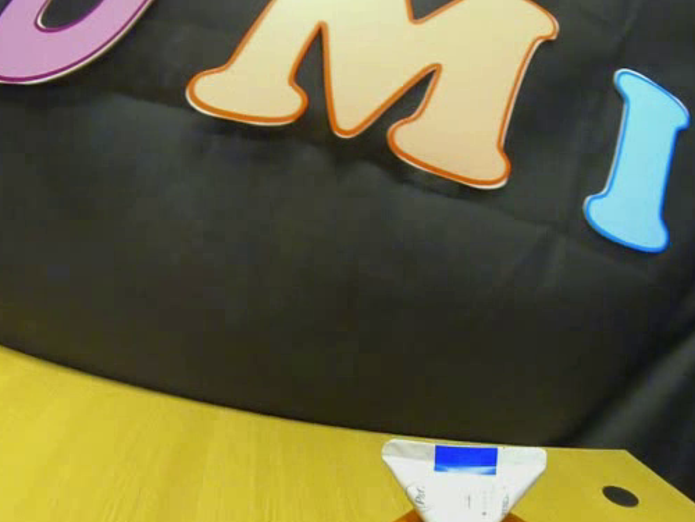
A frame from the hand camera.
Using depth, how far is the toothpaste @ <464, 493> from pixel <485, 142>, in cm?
41.2
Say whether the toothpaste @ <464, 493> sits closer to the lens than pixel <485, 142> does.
Yes.
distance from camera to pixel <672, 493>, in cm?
38.3
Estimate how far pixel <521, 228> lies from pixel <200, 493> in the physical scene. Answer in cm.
43.3
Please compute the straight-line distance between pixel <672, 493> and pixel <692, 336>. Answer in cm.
29.4
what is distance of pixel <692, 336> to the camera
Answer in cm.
53.2
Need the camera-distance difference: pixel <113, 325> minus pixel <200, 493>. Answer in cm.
12.4
